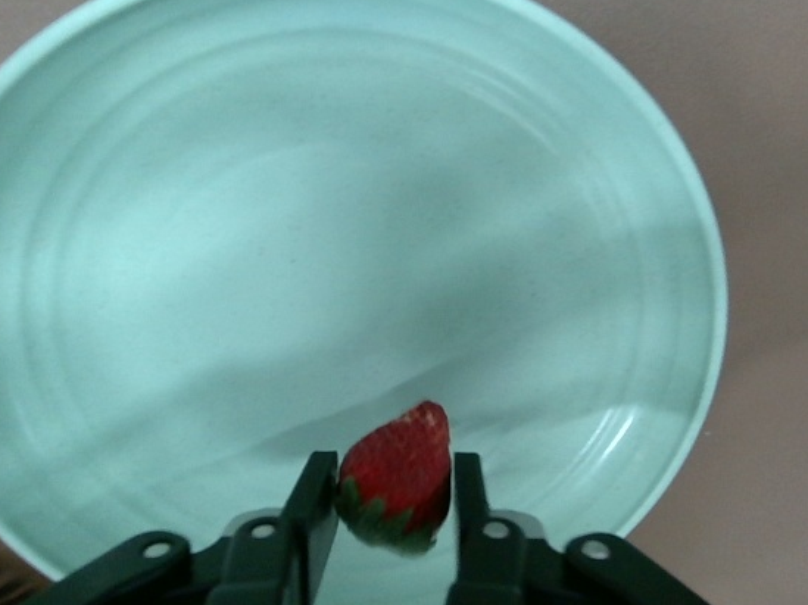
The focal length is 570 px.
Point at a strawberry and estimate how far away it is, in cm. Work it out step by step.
Position in the image: (396, 477)
Edges: (393, 420), (393, 549)
Apparent span = 549 - 420 = 129 px
Actual span ~ 3.1 cm
Depth = focal length * actual span / apparent span = 570 * 3.1 / 129 = 13.7 cm
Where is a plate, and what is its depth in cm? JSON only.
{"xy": [131, 174], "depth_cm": 13.5}
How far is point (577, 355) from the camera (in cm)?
16.6
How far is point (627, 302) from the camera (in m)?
0.155
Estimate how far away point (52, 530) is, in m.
0.153
